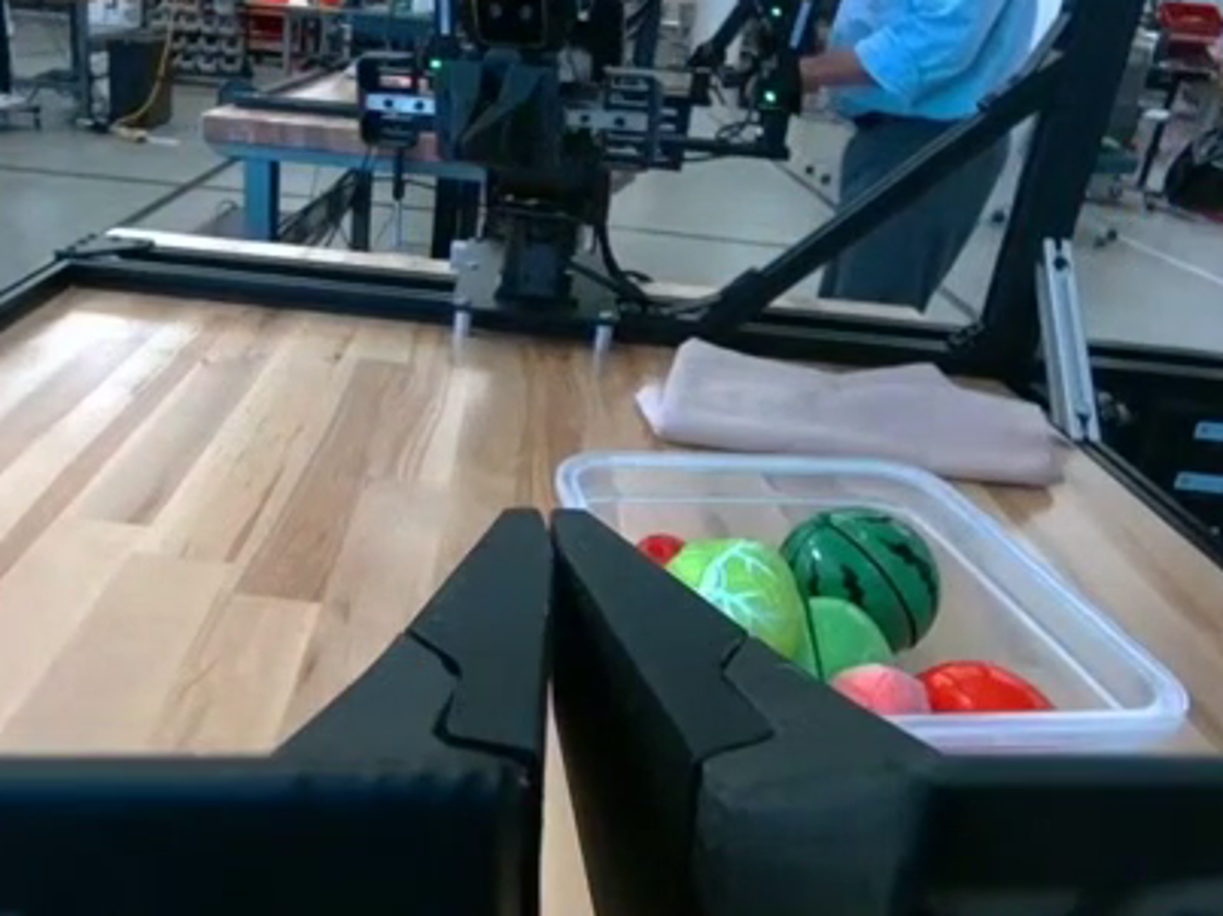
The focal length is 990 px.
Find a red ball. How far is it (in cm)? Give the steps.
Position in the image: (968, 686)
Edges: (926, 686), (1032, 686)
Size in the image = 1032 − 926 = 106 px
Physical size ≈ 3.4 cm
Depth = focal length × physical size ÷ size in the image = 990 × 3.4 ÷ 106 = 31.8 cm
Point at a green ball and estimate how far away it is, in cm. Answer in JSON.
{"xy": [853, 549], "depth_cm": 37.6}
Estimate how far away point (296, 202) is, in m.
2.072
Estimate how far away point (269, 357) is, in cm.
66.4
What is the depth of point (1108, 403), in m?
0.757
